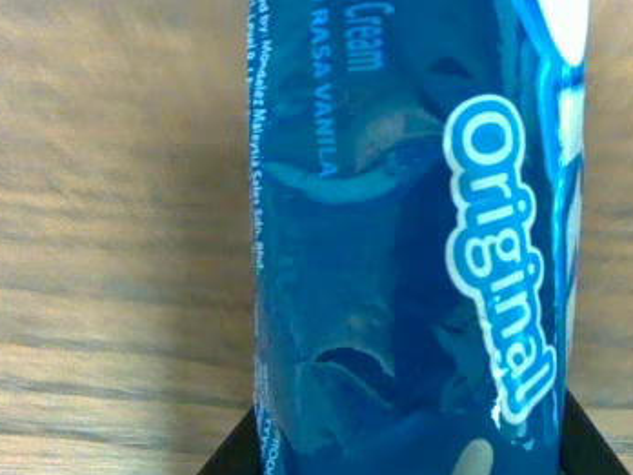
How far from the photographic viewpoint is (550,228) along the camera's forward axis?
0.058 metres

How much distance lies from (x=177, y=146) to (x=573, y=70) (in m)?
0.083

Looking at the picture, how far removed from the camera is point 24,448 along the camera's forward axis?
12.5 centimetres

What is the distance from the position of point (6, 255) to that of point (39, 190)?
1.4cm

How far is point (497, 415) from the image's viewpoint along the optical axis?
5.6cm

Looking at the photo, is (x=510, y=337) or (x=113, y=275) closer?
(x=510, y=337)

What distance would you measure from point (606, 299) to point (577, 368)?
0.015 m

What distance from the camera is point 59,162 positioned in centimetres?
12.6

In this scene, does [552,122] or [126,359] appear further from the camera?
[126,359]

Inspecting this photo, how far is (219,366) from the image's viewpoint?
0.399ft

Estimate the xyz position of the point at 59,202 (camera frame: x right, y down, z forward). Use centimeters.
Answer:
(-5.1, -0.7, 12.6)

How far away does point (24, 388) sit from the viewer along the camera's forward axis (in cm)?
12.6

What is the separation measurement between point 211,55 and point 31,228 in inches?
1.96

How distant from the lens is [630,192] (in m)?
0.114

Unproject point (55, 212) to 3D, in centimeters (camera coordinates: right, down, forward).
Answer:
(-5.1, -0.5, 12.6)

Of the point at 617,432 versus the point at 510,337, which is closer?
the point at 510,337

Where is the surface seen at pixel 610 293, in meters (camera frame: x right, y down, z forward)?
(0.060, 0.012, 0.114)

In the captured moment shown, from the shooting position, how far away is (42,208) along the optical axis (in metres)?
0.126

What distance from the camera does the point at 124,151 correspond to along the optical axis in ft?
0.409

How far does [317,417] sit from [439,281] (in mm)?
18
